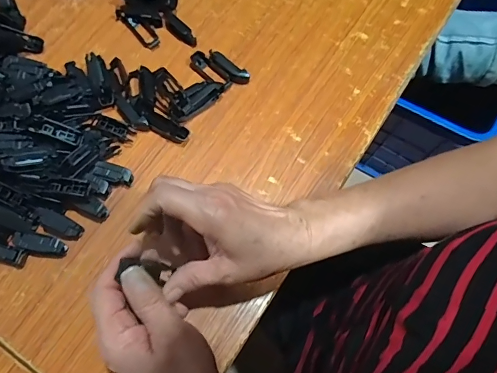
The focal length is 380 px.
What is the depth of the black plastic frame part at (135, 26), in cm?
46.1
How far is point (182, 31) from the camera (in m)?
0.451
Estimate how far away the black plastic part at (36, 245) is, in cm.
37.5
